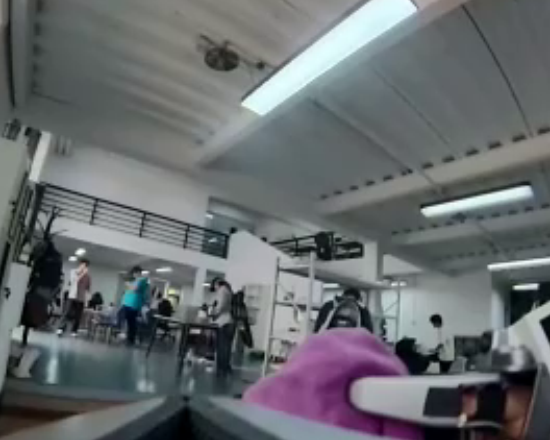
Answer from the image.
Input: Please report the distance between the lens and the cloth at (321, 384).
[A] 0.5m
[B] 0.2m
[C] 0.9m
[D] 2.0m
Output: B
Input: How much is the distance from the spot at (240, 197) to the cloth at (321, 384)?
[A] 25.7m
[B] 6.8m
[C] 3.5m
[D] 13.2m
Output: C
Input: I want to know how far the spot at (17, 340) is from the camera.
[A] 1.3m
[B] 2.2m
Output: B
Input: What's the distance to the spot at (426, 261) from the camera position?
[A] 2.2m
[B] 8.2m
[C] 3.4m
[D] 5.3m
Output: D
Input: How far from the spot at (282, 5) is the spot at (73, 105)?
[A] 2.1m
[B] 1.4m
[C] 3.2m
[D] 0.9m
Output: A
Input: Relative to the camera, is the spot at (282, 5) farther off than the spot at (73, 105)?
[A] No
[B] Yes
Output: A
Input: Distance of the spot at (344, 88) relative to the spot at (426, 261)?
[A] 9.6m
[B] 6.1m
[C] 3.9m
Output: C
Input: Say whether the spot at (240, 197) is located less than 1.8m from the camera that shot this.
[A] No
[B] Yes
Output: A
